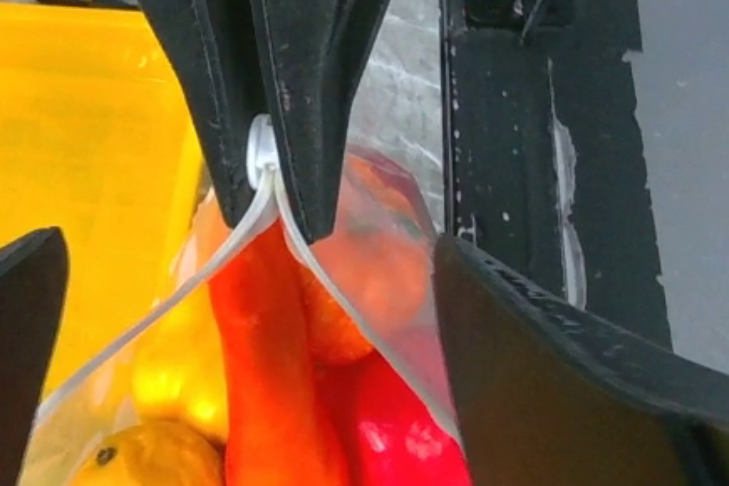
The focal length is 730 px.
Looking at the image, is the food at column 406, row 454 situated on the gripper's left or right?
Right.
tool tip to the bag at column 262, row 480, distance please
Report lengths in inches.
5 inches.
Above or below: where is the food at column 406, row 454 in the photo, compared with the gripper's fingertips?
Below.
